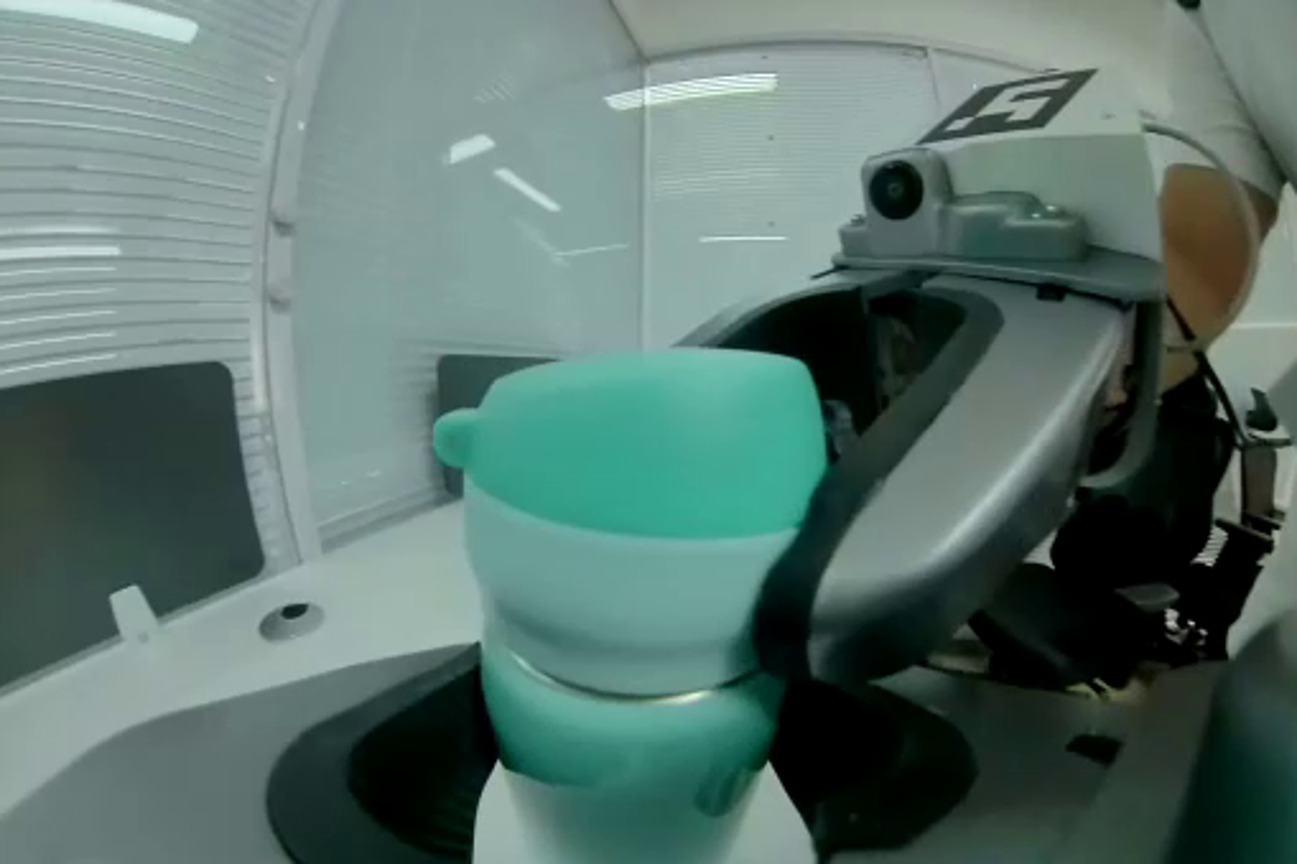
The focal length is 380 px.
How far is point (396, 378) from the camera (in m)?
0.523
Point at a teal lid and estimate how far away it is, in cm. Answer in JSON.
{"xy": [673, 442], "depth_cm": 4.3}
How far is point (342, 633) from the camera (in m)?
0.287
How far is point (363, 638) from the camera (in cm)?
28.6
